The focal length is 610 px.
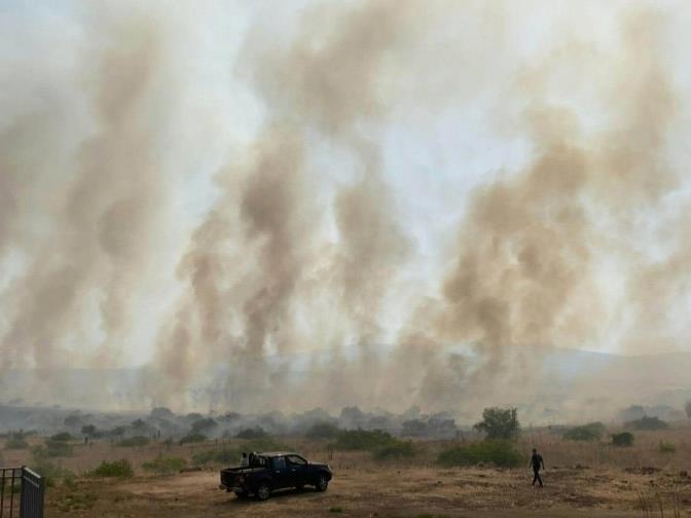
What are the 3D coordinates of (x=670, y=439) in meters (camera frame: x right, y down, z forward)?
(24.92, 13.88, 48.49)

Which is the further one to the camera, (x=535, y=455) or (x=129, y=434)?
(x=129, y=434)

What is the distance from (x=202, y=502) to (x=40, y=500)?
10.3 metres

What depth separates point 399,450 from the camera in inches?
1469

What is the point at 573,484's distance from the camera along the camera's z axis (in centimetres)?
2456

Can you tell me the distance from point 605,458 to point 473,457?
748 centimetres

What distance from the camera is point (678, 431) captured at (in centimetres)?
5831

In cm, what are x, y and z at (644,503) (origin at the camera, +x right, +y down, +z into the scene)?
(960, 788, 2030)

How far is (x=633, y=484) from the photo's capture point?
81.5 feet

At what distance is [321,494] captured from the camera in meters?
21.7

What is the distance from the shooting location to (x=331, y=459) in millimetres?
36439

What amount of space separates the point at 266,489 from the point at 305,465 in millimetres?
1908

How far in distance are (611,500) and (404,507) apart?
740cm

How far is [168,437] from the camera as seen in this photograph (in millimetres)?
66153

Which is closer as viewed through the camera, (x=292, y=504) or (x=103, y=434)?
(x=292, y=504)

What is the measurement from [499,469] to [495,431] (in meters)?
15.7

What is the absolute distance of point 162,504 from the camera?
20.1 meters

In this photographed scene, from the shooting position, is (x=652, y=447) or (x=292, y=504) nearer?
(x=292, y=504)

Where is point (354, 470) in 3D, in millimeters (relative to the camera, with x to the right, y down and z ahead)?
(407, 10543, 30594)

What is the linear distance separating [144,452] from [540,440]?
29464 mm

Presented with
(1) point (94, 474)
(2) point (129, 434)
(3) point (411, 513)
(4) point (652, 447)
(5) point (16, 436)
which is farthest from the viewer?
(2) point (129, 434)

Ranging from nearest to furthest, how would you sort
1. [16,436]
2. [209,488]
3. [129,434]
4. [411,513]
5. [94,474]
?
[411,513], [209,488], [94,474], [16,436], [129,434]

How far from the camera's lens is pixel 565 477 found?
2670cm
